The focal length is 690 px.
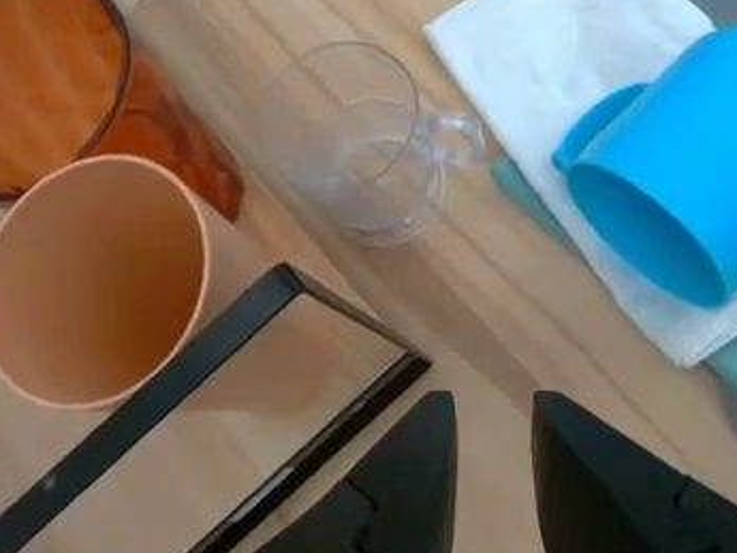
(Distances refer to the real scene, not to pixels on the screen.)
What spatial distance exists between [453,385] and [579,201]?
108 mm

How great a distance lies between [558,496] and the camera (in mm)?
90

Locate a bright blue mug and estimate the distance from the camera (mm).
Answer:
(710, 156), 240 mm

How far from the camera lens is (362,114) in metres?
0.393

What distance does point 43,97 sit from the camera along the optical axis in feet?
0.993

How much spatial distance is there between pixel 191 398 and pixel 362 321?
0.236 feet

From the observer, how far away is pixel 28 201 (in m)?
0.222

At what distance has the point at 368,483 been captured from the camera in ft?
0.240

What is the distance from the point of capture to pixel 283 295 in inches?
7.19

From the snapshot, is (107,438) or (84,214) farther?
(84,214)

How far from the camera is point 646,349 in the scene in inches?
12.43

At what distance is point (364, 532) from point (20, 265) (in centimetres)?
19.8

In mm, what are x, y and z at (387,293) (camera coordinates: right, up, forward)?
(11, -9, 362)

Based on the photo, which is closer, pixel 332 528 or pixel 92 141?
pixel 332 528

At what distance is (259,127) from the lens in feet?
1.351

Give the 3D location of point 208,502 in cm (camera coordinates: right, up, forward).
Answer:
(-7.2, -10.3, 31.7)

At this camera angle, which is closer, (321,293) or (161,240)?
(321,293)

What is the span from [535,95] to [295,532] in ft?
1.089
